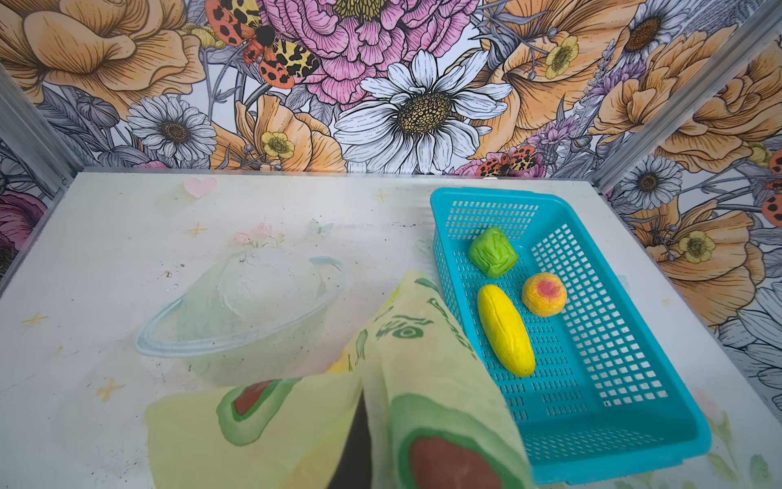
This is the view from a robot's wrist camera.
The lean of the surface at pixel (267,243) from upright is 90°.
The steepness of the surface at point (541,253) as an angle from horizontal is 77°.
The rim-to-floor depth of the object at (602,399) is 0.107m.
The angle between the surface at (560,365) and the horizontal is 0°.
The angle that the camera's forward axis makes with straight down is 37°.
